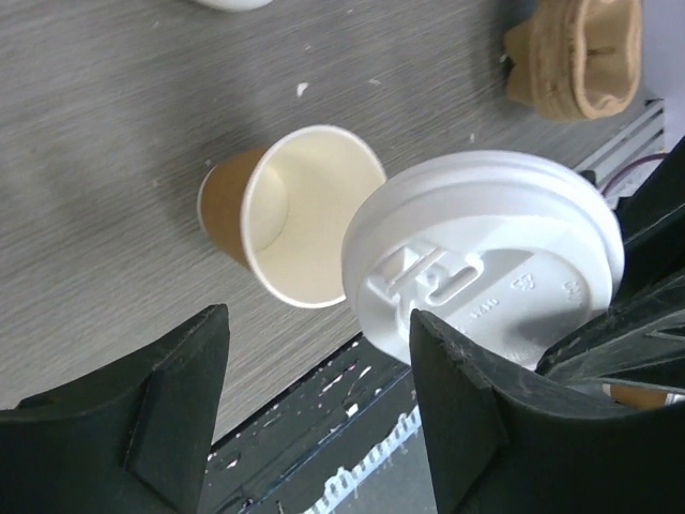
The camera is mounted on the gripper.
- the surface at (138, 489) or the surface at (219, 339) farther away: The surface at (219, 339).
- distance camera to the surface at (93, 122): 24 cm.
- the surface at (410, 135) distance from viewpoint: 38 cm.
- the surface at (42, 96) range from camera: 22 cm.
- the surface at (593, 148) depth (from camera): 57 cm.
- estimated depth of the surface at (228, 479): 32 cm.
